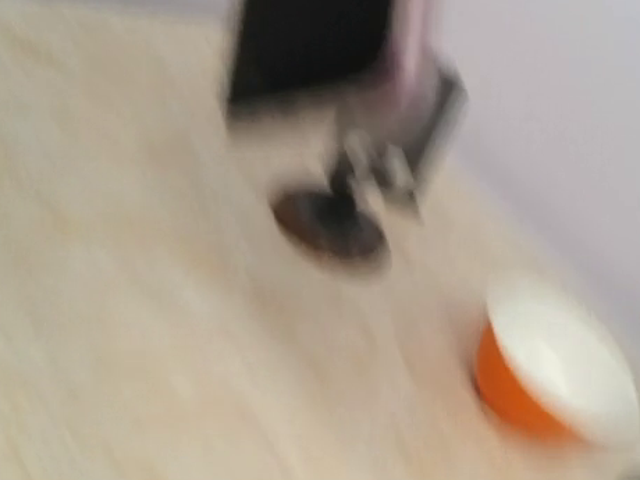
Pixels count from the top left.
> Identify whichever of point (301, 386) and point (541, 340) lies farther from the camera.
point (541, 340)
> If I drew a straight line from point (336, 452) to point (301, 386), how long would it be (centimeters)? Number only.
4.3
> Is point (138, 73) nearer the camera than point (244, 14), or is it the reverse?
point (244, 14)
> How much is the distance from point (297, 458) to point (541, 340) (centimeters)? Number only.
20.8
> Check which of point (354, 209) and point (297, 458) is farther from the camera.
point (354, 209)
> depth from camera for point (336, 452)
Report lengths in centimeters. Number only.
34.9
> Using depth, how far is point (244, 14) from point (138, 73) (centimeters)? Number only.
37.7
